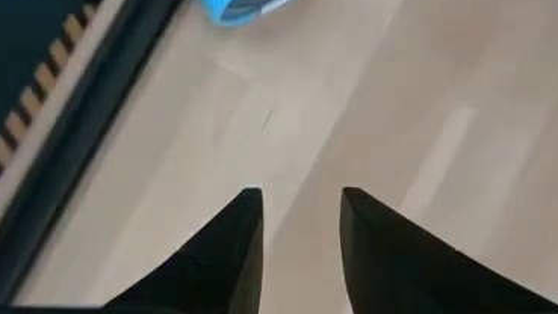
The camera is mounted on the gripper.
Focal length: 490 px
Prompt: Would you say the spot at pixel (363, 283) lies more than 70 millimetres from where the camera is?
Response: Yes.

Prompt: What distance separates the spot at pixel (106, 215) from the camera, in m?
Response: Around 0.246 metres.

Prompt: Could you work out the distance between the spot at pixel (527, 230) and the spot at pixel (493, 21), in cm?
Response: About 10.6 centimetres.

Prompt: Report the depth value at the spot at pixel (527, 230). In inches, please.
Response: The spot at pixel (527, 230) sits about 9.9 inches away.

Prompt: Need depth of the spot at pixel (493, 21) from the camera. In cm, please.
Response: Close to 25.0 centimetres.

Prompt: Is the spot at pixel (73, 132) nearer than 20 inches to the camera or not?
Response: Yes.

